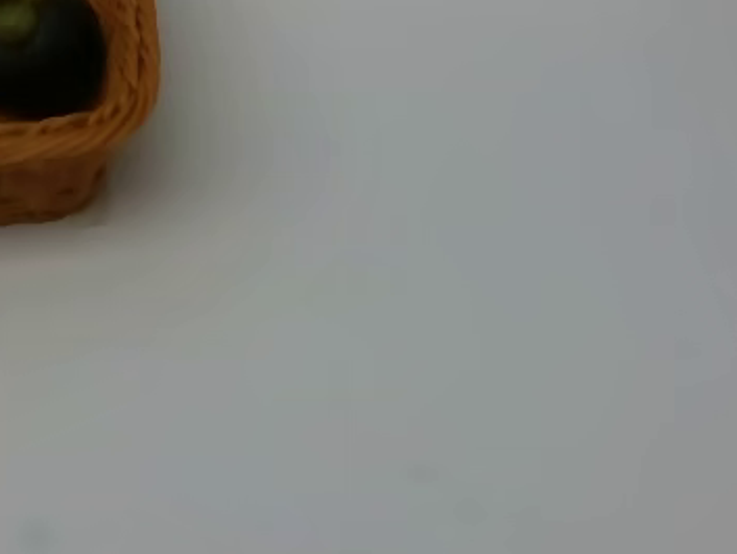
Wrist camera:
Measured from the camera, the surface at column 510, row 164 is 57 centimeters away.
The surface at column 120, row 425 is at a depth of 46 centimeters.
The surface at column 72, row 147 lies at roughly 49 centimeters from the camera.
Comparing how far the surface at column 205, row 333 and the surface at column 264, row 28 are from the camera, the farther is the surface at column 264, row 28.
Along the camera's viewing axis, the surface at column 80, row 143 is 49 centimeters out.
From the look of it, the surface at column 381, row 479 is 45 centimeters from the camera.
